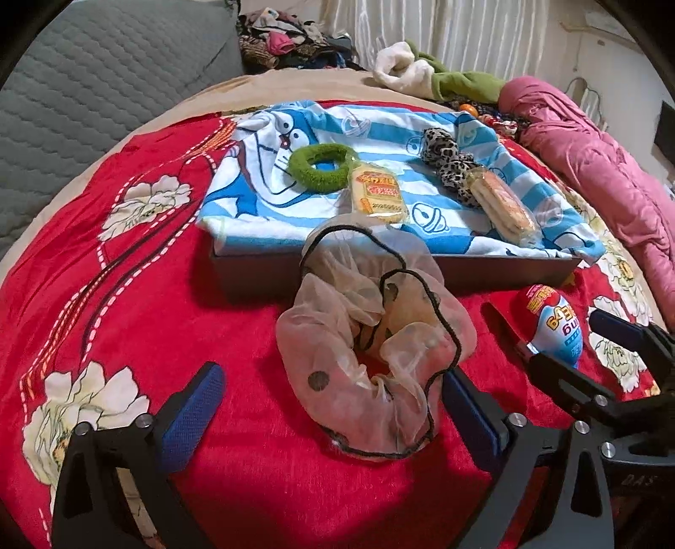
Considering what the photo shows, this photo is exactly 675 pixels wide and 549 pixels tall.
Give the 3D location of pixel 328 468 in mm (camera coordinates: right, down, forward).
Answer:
(-2, 76, 92)

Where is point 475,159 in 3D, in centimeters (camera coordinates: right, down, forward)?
(18.7, -17.0, 27.6)

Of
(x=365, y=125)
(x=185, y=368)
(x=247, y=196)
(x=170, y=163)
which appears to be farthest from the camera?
(x=365, y=125)

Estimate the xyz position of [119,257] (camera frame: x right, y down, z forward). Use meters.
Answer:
(-0.161, -0.024, 0.146)

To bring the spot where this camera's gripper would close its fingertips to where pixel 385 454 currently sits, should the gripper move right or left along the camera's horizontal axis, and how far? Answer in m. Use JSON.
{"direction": "right", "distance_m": 0.021}

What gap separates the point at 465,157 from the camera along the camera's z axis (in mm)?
227

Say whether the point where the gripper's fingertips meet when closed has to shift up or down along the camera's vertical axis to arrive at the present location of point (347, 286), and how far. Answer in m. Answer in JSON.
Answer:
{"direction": "up", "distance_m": 0.036}

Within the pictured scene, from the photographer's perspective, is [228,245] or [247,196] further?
[247,196]

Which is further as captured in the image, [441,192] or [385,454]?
[441,192]

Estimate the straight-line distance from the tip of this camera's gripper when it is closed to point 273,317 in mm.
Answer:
39

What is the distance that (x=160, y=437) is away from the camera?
0.06m

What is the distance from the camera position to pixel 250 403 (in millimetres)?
109

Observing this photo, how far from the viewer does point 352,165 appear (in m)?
0.21

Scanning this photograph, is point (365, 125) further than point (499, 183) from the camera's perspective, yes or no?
Yes

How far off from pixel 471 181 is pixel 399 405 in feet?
0.71

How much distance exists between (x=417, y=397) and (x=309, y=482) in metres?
0.06

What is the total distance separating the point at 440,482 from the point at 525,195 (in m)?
0.29

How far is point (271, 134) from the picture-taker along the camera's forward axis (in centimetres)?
20.2

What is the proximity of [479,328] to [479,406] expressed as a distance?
80 millimetres

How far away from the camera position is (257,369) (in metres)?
0.12

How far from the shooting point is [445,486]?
0.274 ft

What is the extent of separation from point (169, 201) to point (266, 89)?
2.130ft

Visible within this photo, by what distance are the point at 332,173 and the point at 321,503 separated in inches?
9.01

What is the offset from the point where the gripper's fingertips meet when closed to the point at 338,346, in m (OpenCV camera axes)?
(0.002, -0.013, -0.032)

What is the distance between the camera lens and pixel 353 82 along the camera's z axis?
800mm

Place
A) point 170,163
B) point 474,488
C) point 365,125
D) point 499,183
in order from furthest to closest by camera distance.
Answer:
point 365,125, point 170,163, point 499,183, point 474,488

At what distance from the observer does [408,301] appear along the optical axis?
0.11 meters
